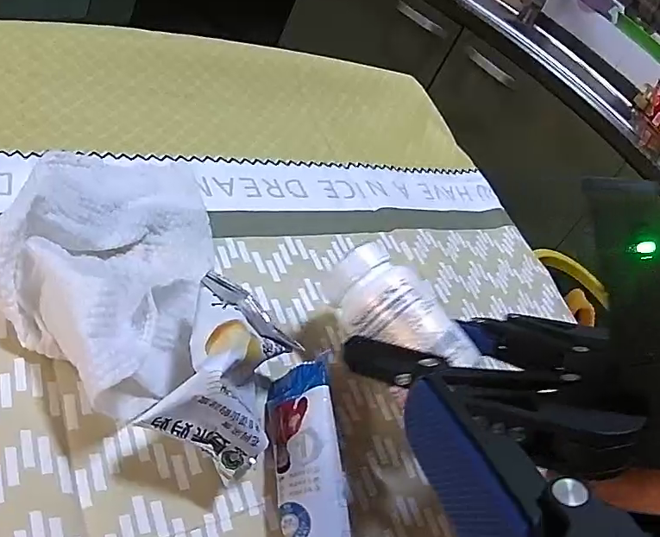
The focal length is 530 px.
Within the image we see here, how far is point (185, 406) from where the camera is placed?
7.50 inches

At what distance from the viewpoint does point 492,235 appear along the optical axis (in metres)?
0.47

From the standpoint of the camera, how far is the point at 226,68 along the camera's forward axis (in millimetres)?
419

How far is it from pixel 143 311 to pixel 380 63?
1.01 meters

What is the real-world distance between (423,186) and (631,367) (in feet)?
1.04

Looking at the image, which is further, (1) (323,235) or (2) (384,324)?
(1) (323,235)

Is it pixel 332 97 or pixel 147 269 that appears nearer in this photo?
pixel 147 269

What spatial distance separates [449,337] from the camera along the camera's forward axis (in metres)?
0.24

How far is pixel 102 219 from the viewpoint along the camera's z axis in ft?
0.86

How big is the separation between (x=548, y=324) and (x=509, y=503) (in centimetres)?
19.9

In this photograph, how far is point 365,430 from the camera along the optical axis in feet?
0.87

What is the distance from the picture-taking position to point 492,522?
0.08 m

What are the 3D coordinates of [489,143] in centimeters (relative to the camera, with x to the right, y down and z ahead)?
(32.6, -23.6, 100.6)

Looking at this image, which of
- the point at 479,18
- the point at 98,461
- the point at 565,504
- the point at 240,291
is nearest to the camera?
the point at 565,504

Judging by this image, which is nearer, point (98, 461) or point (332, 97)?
point (98, 461)

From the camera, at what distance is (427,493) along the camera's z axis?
256 mm

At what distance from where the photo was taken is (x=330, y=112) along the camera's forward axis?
18.37 inches

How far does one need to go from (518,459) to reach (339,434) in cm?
17.6

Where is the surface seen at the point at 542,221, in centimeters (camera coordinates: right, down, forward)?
(42.5, -8.4, 99.1)

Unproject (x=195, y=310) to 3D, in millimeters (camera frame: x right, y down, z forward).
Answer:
(-58, 18, 225)

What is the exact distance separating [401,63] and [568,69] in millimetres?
365

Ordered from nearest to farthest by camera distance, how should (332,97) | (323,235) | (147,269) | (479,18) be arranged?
(147,269) → (323,235) → (332,97) → (479,18)
